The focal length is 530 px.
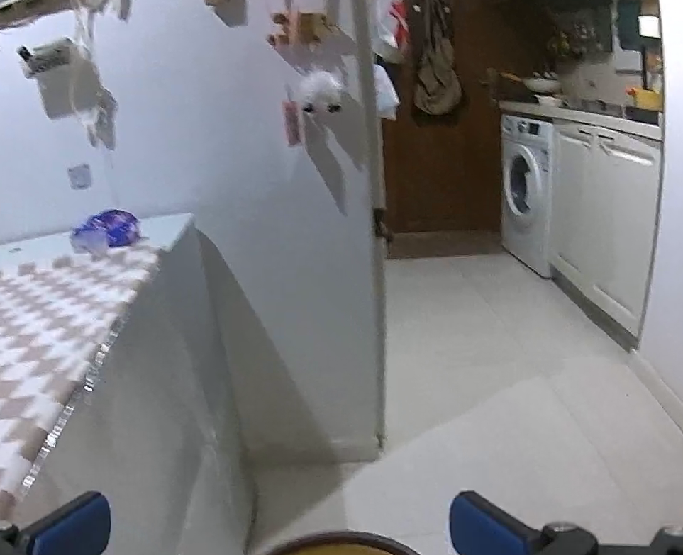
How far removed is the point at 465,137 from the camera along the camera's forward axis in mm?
3200

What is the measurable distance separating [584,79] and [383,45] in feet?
3.923

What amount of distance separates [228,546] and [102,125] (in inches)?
38.05

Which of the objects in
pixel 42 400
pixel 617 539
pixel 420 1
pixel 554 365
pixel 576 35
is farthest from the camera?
pixel 420 1

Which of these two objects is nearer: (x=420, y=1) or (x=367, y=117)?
(x=367, y=117)

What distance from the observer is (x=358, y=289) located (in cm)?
127.0

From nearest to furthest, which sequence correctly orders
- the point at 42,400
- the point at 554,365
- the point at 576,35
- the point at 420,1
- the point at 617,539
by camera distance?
the point at 42,400 < the point at 617,539 < the point at 554,365 < the point at 576,35 < the point at 420,1

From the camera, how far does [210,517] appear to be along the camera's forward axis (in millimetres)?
871

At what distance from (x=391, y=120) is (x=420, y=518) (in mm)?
2481

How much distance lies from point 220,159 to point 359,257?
1.282ft

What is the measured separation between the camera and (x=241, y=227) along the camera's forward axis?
1.194 metres

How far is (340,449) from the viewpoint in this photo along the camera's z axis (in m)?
1.418

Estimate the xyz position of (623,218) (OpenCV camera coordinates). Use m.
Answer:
(1.105, -0.268, 1.863)

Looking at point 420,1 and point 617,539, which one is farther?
point 420,1

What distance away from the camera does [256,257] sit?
122.1cm

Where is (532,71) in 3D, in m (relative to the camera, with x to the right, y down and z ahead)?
(1.244, -1.363, 3.081)

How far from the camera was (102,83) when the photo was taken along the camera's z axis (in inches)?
41.37

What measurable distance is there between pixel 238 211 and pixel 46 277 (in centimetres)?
47.8

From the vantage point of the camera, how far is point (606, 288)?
2053mm

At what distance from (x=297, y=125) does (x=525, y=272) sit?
2009mm

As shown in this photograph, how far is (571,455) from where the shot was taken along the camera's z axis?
1390mm

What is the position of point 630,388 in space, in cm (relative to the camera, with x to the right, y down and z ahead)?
(106.0, 35.5, 168.6)

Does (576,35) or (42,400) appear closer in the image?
(42,400)
